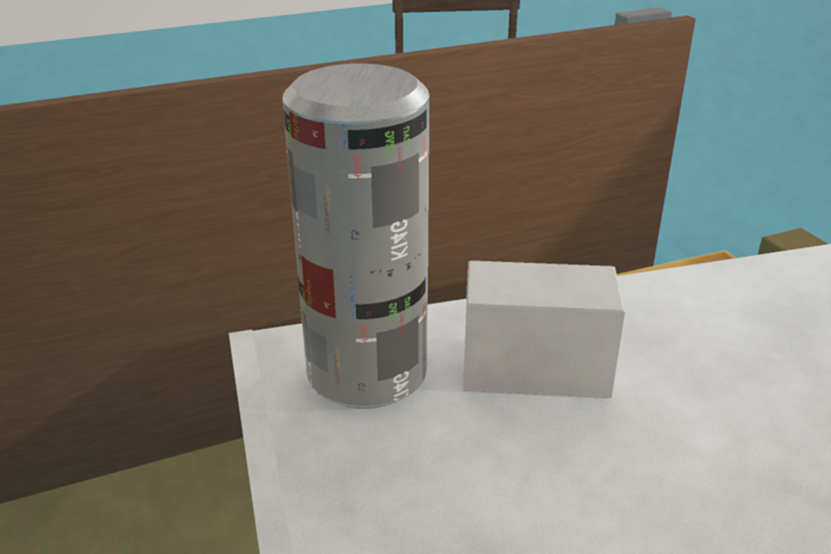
Question: If I'm looking through this camera, how far away is the block @ [542, 329] in inches? Round it. Format: JSON
Answer: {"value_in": 14}

Question: Calculate the distance from the can @ [361, 228] to the block @ [542, 329]. [inches] Round it. Format: JSON
Answer: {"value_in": 4}

Question: Who's farther from the camera here, the can @ [361, 228] or the spot at pixel [293, 17]? Format: JSON
Answer: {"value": "spot at pixel [293, 17]"}

